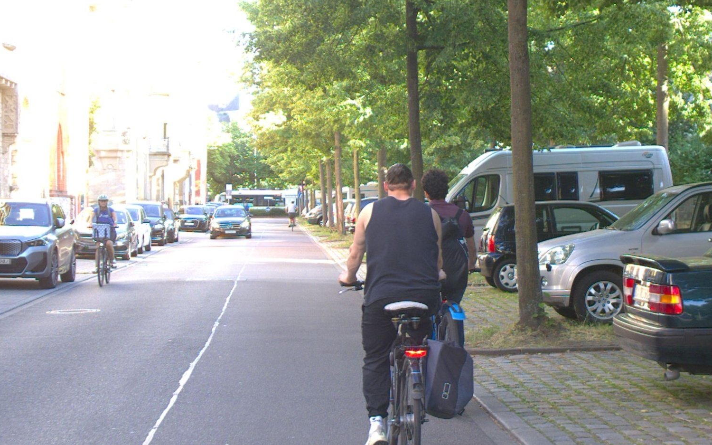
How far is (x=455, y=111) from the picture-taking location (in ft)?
94.5

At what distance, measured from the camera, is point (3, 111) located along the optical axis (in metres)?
44.8

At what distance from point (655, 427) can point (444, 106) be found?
18066 mm

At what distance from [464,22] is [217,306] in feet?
25.6

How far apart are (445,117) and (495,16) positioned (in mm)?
2296

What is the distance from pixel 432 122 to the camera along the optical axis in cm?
2929

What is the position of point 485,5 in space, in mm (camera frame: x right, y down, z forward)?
(2147, -3560, 27006)

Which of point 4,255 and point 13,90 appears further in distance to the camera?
point 13,90

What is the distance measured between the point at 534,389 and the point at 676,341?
80.9 inches

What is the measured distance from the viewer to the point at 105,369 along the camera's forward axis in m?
15.1

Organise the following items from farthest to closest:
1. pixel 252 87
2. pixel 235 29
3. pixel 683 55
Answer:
pixel 252 87 → pixel 683 55 → pixel 235 29

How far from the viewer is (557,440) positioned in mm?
10679

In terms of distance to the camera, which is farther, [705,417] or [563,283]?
[563,283]

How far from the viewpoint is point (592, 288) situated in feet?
62.2

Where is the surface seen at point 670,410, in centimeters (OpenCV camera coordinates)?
(230, 136, 1193)

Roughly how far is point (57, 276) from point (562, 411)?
59.1ft

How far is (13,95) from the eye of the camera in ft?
150

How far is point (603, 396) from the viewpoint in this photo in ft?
42.4

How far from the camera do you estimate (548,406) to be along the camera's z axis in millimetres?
12353

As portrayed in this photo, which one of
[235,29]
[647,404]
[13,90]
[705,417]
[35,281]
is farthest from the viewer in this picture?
[13,90]

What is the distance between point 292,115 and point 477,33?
37.5 m

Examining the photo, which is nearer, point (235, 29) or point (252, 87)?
point (235, 29)

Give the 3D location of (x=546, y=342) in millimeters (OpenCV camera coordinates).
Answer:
(1928, 1202, 16531)
